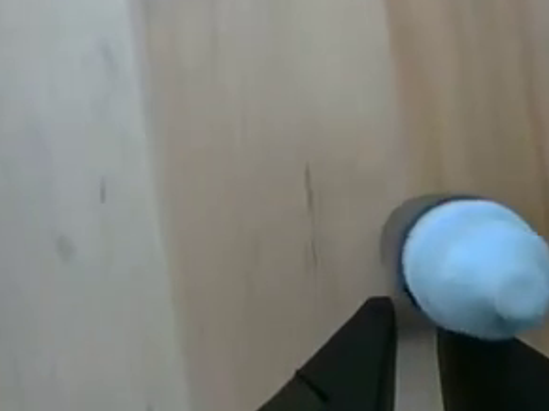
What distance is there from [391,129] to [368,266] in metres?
0.025

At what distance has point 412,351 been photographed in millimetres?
109

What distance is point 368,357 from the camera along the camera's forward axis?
0.080 meters

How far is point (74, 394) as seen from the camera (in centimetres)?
11.5

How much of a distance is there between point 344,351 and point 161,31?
0.209 feet

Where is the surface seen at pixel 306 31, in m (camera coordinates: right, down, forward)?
(0.006, -0.030, 0.108)

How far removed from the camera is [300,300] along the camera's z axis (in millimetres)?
110

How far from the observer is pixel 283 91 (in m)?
0.108

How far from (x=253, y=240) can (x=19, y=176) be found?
0.042 m

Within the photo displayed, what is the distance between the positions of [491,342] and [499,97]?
0.151 ft

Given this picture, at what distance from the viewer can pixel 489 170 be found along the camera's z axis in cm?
10.6

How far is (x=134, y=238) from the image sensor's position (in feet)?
0.368

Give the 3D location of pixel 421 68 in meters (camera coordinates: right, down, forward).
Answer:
(0.026, -0.024, 0.106)

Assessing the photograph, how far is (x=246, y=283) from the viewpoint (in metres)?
0.111

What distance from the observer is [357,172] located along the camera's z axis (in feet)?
0.355

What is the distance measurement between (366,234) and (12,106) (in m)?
0.065

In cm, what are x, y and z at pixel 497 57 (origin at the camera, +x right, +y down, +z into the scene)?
(4.0, -2.6, 10.5)

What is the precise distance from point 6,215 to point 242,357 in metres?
0.048
